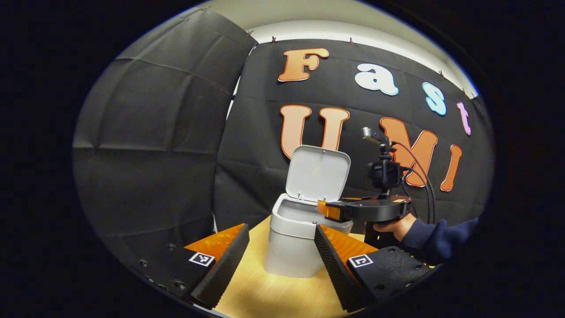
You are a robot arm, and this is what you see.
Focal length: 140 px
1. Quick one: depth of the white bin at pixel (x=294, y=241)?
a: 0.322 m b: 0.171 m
a: 0.322 m
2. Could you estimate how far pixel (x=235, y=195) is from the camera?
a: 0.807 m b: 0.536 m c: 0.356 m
a: 0.807 m
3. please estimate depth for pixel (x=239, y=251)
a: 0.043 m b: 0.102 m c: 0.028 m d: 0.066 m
b: 0.102 m
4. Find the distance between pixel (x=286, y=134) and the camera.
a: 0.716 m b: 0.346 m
a: 0.716 m
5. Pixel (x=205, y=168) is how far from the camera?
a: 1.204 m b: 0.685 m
b: 0.685 m
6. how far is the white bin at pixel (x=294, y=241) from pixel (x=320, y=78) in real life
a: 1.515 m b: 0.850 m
b: 0.850 m
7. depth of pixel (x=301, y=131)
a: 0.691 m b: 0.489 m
a: 0.691 m
